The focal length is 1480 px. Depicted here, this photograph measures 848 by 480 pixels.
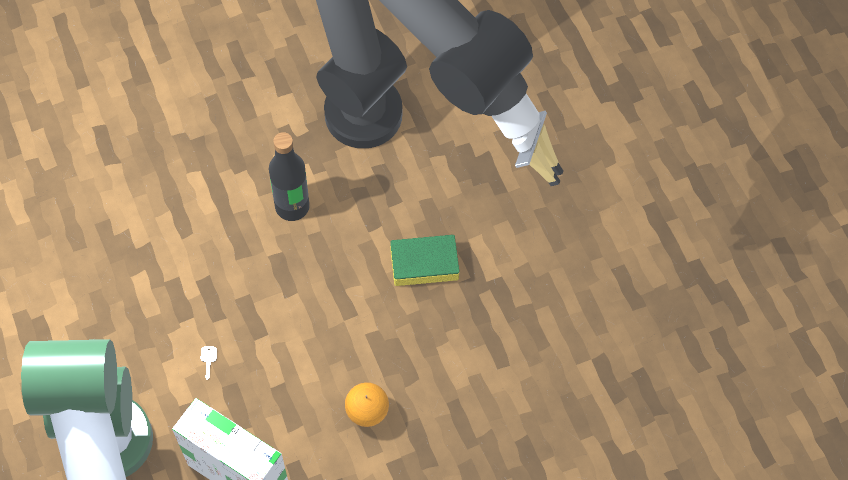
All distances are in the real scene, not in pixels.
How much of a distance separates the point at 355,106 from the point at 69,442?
0.756 m

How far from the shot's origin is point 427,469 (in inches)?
93.15

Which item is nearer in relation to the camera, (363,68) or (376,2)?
(363,68)

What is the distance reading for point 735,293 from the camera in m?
2.506

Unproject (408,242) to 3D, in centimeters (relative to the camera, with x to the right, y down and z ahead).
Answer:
(-2.6, 0.4, 249.9)

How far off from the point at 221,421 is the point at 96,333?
1.219ft

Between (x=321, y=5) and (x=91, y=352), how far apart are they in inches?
26.09

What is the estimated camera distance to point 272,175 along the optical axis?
7.959 feet

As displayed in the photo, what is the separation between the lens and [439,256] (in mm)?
2489

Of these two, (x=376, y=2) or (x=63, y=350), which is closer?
(x=63, y=350)

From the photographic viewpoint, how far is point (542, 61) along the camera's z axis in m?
2.696

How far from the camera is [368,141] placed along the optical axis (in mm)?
2587

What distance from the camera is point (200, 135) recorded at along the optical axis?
2619 millimetres

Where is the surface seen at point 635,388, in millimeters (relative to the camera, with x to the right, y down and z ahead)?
(347, 244, 2430)

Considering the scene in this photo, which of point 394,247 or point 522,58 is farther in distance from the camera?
point 394,247

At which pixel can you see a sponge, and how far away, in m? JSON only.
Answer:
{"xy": [424, 260], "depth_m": 2.485}

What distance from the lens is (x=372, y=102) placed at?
2.482 m

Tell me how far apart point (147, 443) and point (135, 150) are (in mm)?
551
